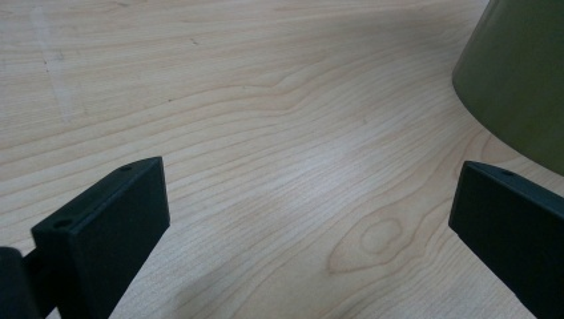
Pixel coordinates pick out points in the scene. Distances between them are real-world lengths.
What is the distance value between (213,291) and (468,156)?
16.5 centimetres

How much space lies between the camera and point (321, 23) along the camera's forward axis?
275mm

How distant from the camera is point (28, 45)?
19.7 cm

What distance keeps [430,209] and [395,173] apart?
26 millimetres

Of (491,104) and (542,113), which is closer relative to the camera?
(542,113)

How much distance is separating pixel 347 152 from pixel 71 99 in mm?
165

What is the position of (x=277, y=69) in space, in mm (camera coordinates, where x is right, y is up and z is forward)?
(-4, 67, 214)

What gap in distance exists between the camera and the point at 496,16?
0.19 meters

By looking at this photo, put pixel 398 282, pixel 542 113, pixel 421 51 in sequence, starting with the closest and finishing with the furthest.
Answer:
pixel 398 282 → pixel 542 113 → pixel 421 51

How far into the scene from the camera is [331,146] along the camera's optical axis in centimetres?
16.8

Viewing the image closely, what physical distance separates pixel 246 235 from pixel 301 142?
0.07m

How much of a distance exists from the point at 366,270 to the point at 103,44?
0.23 meters

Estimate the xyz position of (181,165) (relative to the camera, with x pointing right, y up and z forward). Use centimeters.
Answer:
(-5.1, -0.3, 14.7)

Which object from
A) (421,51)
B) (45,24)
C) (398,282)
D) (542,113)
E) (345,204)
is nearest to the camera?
(398,282)

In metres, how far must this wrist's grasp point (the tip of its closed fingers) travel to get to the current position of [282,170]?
0.04

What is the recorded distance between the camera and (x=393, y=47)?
260mm

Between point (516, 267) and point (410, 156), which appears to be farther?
point (410, 156)

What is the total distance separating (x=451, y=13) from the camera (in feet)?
1.09

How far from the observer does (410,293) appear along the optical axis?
11.8 centimetres

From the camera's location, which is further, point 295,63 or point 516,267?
point 295,63

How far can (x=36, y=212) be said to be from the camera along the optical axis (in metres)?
0.12

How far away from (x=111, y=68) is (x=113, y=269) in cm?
17.1

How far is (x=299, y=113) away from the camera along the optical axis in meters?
0.18

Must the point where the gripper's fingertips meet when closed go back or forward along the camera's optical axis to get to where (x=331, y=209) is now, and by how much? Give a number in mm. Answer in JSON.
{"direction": "forward", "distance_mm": 27}

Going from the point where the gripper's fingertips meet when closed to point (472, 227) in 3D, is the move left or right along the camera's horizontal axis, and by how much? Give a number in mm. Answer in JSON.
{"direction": "right", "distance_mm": 44}

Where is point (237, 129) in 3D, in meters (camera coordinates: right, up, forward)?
(-0.026, 0.018, 0.168)

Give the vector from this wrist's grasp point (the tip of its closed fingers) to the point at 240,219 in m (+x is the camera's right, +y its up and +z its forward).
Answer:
(-0.029, -0.020, 0.017)
